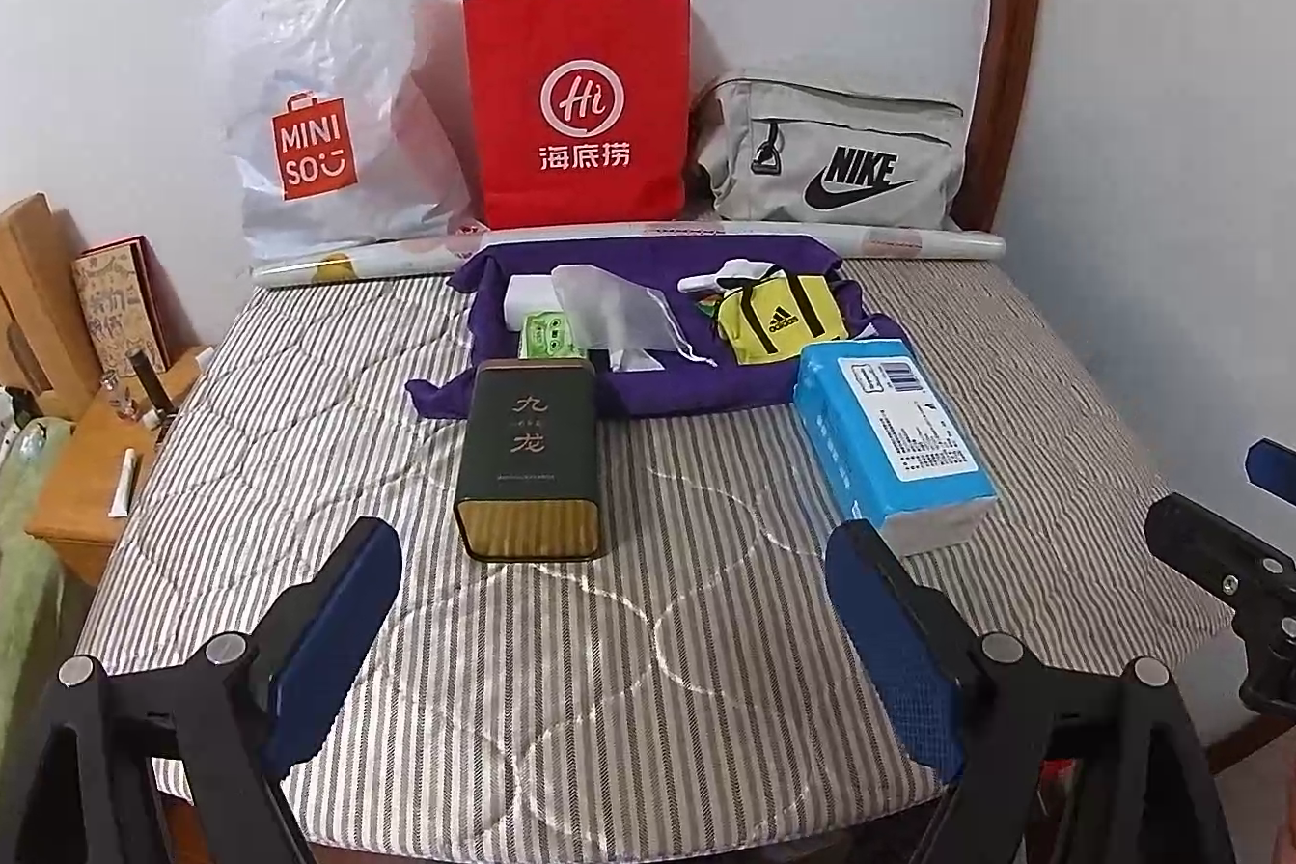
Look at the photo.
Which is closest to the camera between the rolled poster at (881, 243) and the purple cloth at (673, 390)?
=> The purple cloth, by the look of it.
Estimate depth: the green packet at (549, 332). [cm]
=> 45.9 cm, roughly.
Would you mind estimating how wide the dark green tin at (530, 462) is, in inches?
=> Around 3.1 in, I'd say.
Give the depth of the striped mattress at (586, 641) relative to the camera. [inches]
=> Close to 12.0 in.
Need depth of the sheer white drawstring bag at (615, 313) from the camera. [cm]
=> Looks like 48.2 cm.
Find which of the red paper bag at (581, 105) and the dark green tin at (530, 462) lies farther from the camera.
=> Farther: the red paper bag
